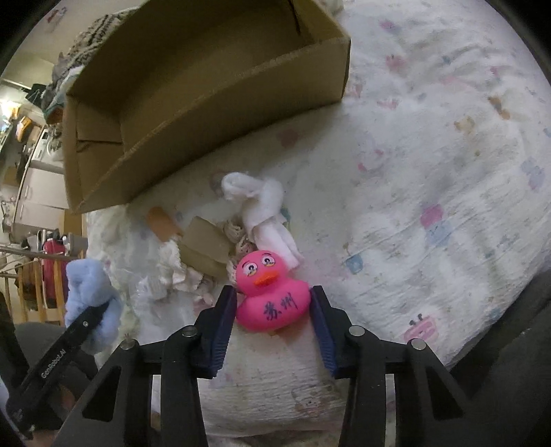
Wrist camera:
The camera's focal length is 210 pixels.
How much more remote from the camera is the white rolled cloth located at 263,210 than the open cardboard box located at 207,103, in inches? The gap is 1.2 inches.
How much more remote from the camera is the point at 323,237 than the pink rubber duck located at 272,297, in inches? The gap is 1.3 inches.
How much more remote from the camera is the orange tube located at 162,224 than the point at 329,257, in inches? The gap is 2.6 inches.
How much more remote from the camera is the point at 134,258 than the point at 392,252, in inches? The gap is 4.0 inches.
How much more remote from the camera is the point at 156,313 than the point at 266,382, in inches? The gap is 3.0 inches.
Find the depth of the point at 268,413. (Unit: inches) The camera is 4.1 inches from the point at 268,413.
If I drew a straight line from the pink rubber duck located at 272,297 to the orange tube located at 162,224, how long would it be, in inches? It comes to 6.1 inches.
